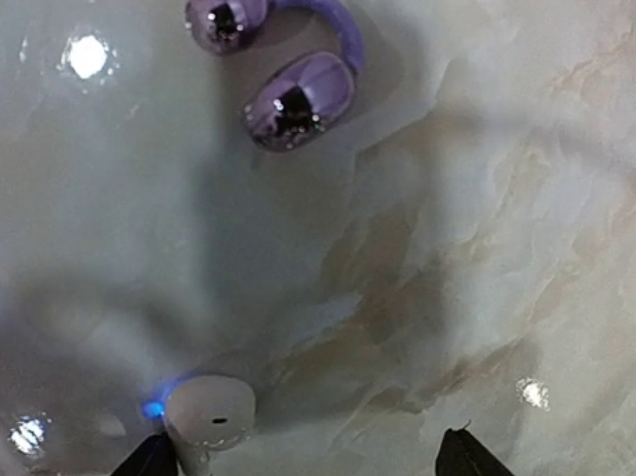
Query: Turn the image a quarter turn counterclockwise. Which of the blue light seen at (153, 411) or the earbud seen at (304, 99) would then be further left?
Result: The earbud.
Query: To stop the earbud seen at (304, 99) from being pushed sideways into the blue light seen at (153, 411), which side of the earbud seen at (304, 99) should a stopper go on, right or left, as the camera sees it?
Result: Left.
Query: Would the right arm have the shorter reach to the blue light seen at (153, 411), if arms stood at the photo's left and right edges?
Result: No.
